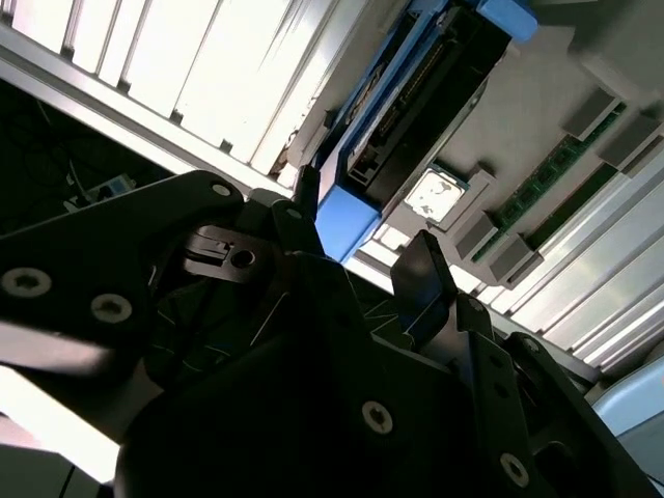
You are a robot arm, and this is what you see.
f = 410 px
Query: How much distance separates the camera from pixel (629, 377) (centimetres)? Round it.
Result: around 36 cm
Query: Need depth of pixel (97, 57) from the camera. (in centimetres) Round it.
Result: around 28 cm
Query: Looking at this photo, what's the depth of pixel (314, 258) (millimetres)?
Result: around 95 mm
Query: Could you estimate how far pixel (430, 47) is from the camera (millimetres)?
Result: around 129 mm
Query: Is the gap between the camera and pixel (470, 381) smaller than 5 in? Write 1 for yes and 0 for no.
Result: 1
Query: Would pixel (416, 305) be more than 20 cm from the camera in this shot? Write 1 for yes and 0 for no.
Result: 0
